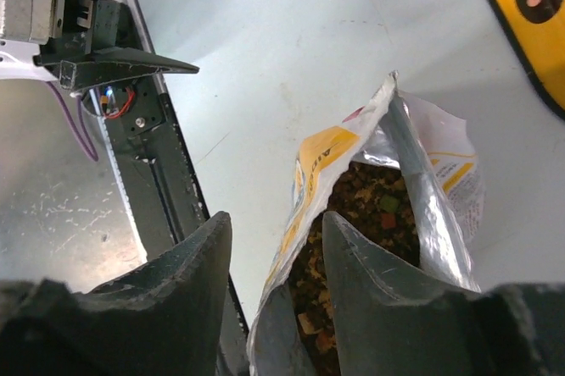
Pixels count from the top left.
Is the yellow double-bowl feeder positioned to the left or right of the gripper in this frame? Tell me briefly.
Right!
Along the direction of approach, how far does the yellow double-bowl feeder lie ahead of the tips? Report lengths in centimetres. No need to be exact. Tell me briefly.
Close to 27 cm.
